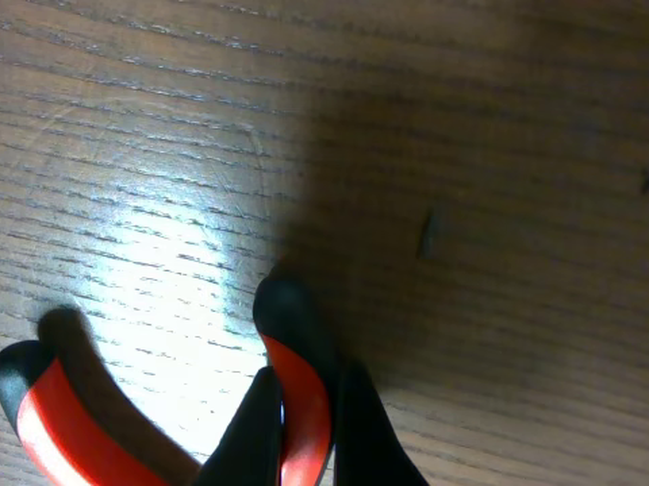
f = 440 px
Query: How far away does the spot at pixel (68, 200) sit from the point where this was shot in inches?
Result: 3.4
Query: Could you estimate how far the spot at pixel (641, 392) is from the camera in inches?
Result: 3.8
Query: Determine the distance from the spot at pixel (68, 200) to the spot at pixel (210, 334). In inches, please.
Result: 1.6
